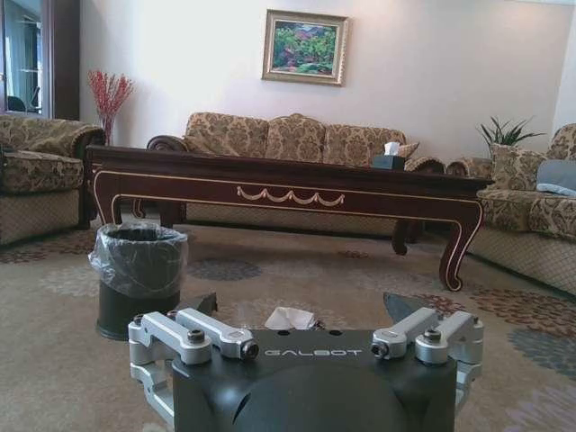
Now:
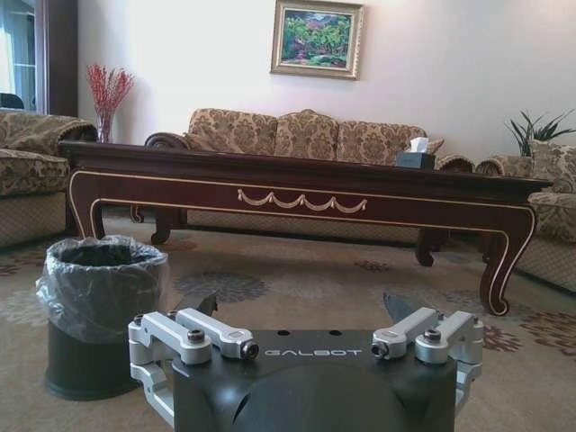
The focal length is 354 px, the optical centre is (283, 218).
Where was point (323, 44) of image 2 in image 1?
[311, 53]
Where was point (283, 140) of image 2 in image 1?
[274, 142]
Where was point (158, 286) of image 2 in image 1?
[181, 259]
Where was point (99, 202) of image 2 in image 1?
[119, 197]
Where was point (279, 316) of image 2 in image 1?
[272, 290]
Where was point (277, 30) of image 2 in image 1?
[268, 39]
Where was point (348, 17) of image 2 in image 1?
[334, 28]
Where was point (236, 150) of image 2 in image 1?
[231, 152]
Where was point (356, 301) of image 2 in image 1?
[337, 280]
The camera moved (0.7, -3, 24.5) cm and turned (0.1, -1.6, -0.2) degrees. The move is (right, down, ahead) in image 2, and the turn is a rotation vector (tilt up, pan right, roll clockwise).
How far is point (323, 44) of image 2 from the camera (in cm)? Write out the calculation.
Same point in image 1: (311, 53)
Lens distortion: small
With the camera's turn undone = (311, 53) rotated by (-0.1, 1.6, 0.2) degrees = (322, 53)
Shift in y = 53 - 44 = 9 px, too small to triangulate
Depth ~ 312.9 cm
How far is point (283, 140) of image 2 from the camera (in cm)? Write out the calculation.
Same point in image 1: (274, 142)
Lens distortion: small
With the camera's turn undone = (274, 142) rotated by (-0.1, 1.6, 0.2) degrees = (284, 143)
Shift in y = 143 - 140 = 3 px, too small to triangulate
Depth ~ 295.8 cm
